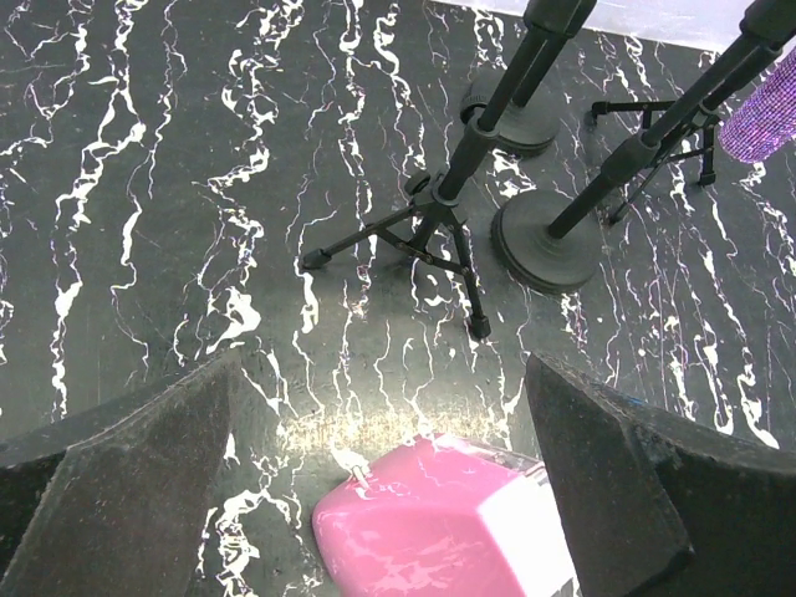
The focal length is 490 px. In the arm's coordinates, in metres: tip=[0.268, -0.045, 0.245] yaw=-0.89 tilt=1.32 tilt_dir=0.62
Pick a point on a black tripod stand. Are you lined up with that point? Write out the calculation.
Black tripod stand: at (438, 208)
Going straight down, the gripper lands at: (309, 459)
Offset right in the image ≈ 0.071 m
Offset up in the image ≈ 0.164 m
Image right, in the arm's axes = (cos(yaw), sin(yaw)) = (cos(-0.89), sin(-0.89)) = (0.629, -0.777)
Image up, in the arm's axes = (-sin(yaw), cos(yaw)) = (0.777, 0.629)
Move = offset right * image right + offset up * image up = 0.071 * (0.629, -0.777) + 0.164 * (0.777, 0.629) = (0.172, 0.048) m
Goal = tip + move = (0.268, -0.045) + (0.172, 0.048) = (0.440, 0.003) m
Distance to move = sqrt(0.172^2 + 0.048^2) = 0.179 m
Lined up (within 0.02 m)? 0.179 >= 0.02, so no
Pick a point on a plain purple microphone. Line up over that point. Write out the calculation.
Plain purple microphone: at (761, 124)
Going straight down, the gripper lands at: (309, 459)
Offset right in the image ≈ 0.251 m
Offset up in the image ≈ 0.185 m
Image right, in the arm's axes = (cos(yaw), sin(yaw)) = (cos(-0.89), sin(-0.89)) = (0.629, -0.777)
Image up, in the arm's axes = (-sin(yaw), cos(yaw)) = (0.777, 0.629)
Move = offset right * image right + offset up * image up = 0.251 * (0.629, -0.777) + 0.185 * (0.777, 0.629) = (0.302, -0.079) m
Goal = tip + move = (0.268, -0.045) + (0.302, -0.079) = (0.570, -0.124) m
Distance to move = sqrt(0.302^2 + (-0.079)^2) = 0.312 m
Lined up before the move (within 0.02 m)? 0.312 >= 0.02, so no
